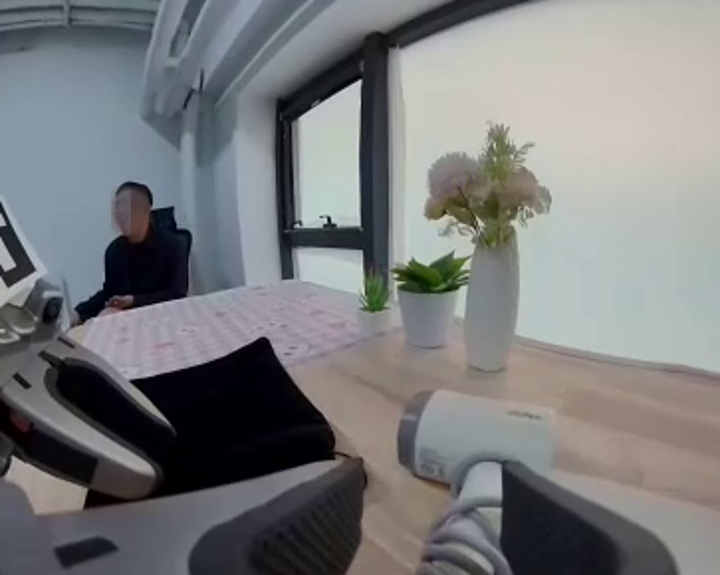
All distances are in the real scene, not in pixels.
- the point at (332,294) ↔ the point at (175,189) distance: 2.226 m
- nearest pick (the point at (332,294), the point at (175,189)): the point at (332,294)
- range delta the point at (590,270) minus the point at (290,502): 0.641 m
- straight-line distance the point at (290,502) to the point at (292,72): 1.902 m
